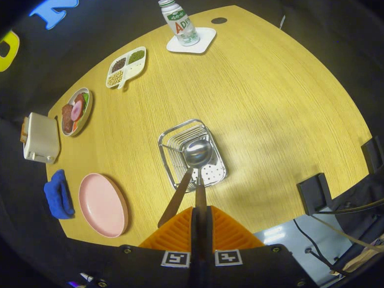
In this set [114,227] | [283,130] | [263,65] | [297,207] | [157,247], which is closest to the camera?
[157,247]

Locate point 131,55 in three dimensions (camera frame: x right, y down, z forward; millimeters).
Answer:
(-224, -364, 472)

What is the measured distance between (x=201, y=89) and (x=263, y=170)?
23.2 cm

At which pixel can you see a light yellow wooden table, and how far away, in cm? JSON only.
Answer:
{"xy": [267, 105], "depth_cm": 27.9}

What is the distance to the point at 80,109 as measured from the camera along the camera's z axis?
461 mm

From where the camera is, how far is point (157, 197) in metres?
0.317

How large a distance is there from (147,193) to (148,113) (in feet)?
0.698

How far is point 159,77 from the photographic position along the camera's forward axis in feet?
1.311

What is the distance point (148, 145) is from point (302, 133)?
31.7 cm

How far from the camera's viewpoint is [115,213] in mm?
340

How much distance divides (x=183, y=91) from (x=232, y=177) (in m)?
0.243

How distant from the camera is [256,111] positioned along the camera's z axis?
11.18 inches

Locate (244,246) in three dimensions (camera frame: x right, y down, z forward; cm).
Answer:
(3.0, 7.1, 7.5)

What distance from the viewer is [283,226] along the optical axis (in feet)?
2.506

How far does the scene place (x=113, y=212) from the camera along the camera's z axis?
0.342 m

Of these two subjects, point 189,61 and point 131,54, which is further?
point 131,54

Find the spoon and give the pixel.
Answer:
(197,159)

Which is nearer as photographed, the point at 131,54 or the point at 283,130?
the point at 283,130

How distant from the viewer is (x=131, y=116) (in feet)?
1.302
